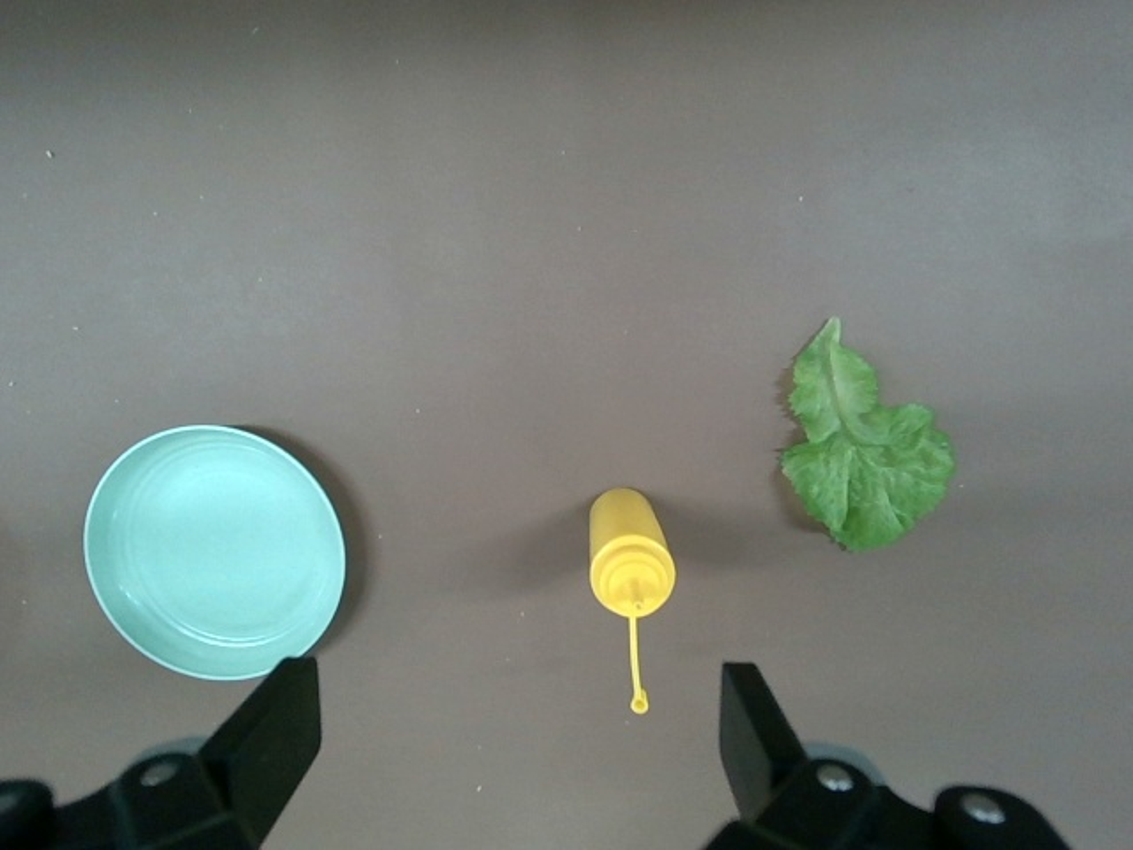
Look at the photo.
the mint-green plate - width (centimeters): 19.8
